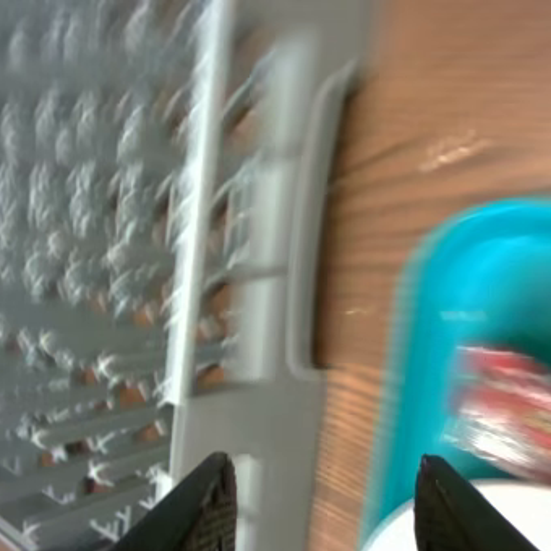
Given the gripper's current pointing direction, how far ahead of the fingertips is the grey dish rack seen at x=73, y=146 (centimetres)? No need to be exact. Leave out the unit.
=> 33
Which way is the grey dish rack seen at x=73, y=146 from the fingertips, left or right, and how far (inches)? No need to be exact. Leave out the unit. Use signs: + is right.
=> -7
